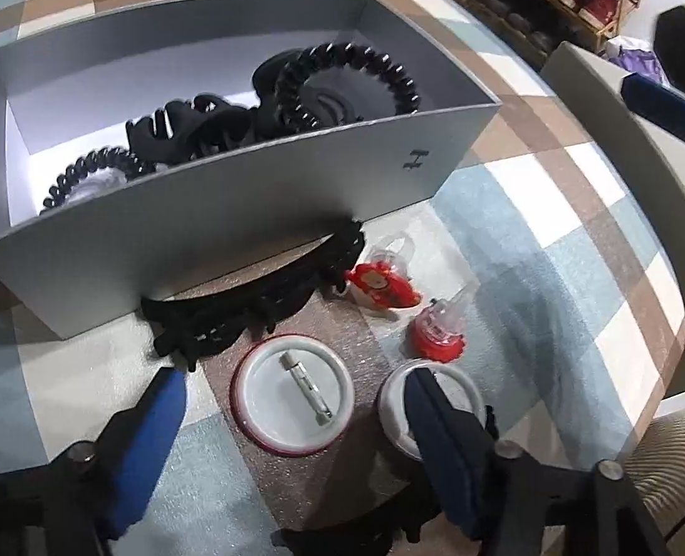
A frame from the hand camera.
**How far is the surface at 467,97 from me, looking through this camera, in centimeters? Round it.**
15

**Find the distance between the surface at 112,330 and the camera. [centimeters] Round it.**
12

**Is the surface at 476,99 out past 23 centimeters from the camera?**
No

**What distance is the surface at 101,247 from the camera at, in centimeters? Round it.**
8

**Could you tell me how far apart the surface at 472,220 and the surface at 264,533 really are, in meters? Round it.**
0.17

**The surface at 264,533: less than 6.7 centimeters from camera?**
No

